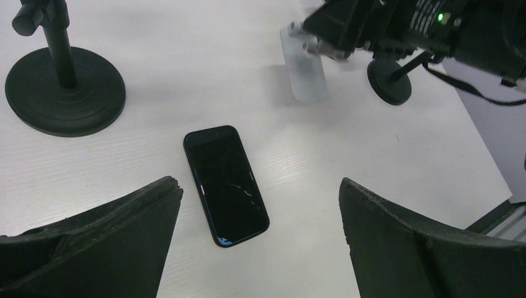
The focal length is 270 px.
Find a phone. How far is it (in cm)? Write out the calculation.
Position in the image: (238, 220)
Opposite edges: (206, 129), (245, 240)
Size in pixels = sqrt((245 - 206)**2 + (240 - 129)**2) = 118 px
Real size ~ 15.1 cm
Distance from the camera = focal length * real size / size in pixels = 270 * 15.1 / 118 = 34.6 cm
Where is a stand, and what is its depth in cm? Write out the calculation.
Position in the image: (64, 84)
Opposite edges: (10, 105), (83, 49)
Size in pixels = sqrt((83 - 10)**2 + (105 - 49)**2) = 92 px
Real size ~ 9.7 cm
Distance from the camera = focal length * real size / size in pixels = 270 * 9.7 / 92 = 28.5 cm
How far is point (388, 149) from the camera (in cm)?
50.7
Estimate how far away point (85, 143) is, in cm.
30.1
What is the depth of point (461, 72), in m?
0.699
